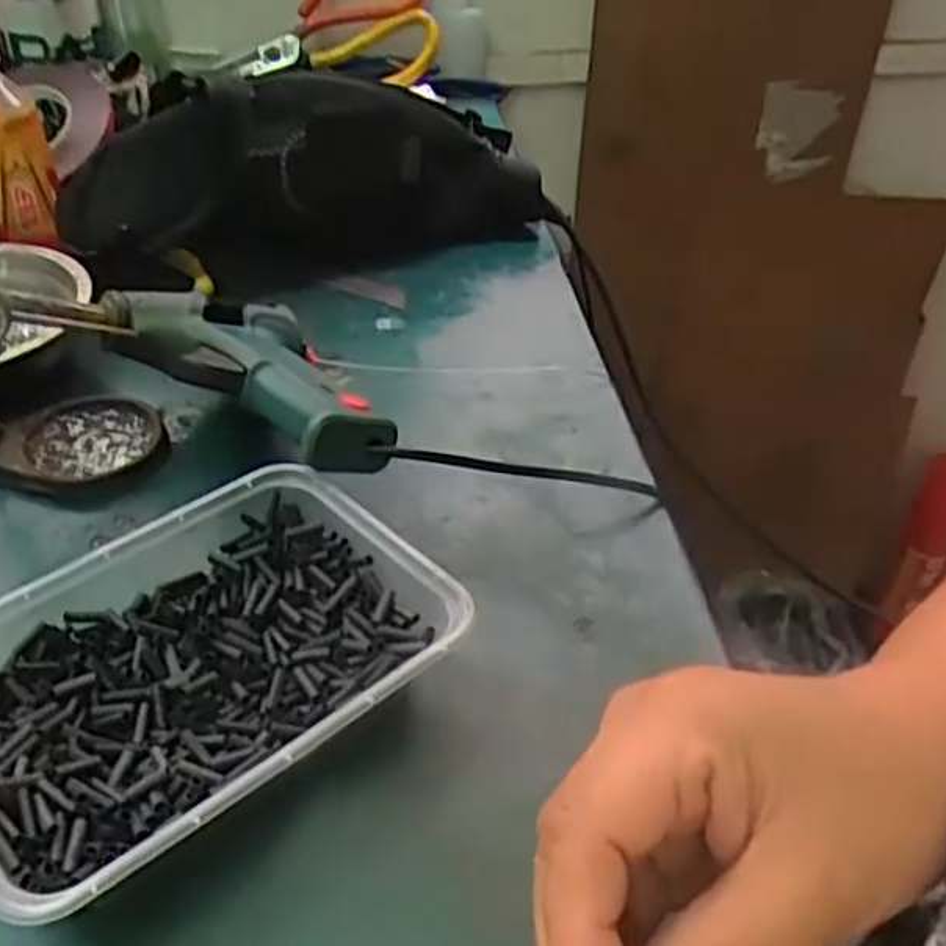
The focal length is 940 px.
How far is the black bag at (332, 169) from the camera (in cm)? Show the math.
Edge pixels: (58, 226), (507, 137)
Actual size ≈ 27.4 cm
Size in the image = sqrt((507 - 58)^2 + (226 - 137)^2) = 458 px
Depth = focal length * actual size / size in the image = 940 * 27.4 / 458 = 56.2 cm
